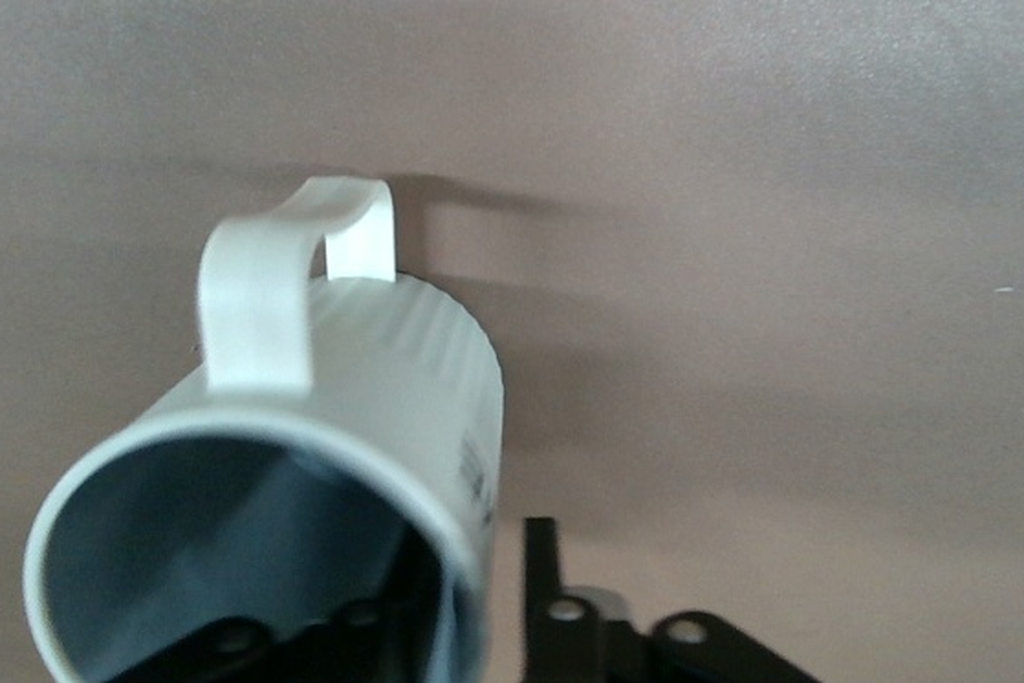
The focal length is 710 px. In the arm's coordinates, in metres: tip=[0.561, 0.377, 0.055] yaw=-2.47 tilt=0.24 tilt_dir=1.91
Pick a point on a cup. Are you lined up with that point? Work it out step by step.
Cup: at (358, 403)
Spot straight below the gripper: (481, 553)
Error right in the picture ~ -0.020 m
Error up in the picture ~ 0.048 m
Picture right, in the arm's axes = (cos(yaw), sin(yaw)) = (cos(-2.47), sin(-2.47)) = (-0.783, -0.622)
Picture up, in the arm's axes = (-sin(yaw), cos(yaw)) = (0.622, -0.783)
Move = error right * picture right + error up * picture up = -0.020 * (-0.783, -0.622) + 0.048 * (0.622, -0.783) = (0.046, -0.025) m
New position = tip + move = (0.561, 0.377) + (0.046, -0.025) = (0.607, 0.352) m
Length of the move = sqrt(0.046**2 + (-0.025)**2) = 0.052 m
Lined up (within 0.02 m)? 0.052 >= 0.02, so no
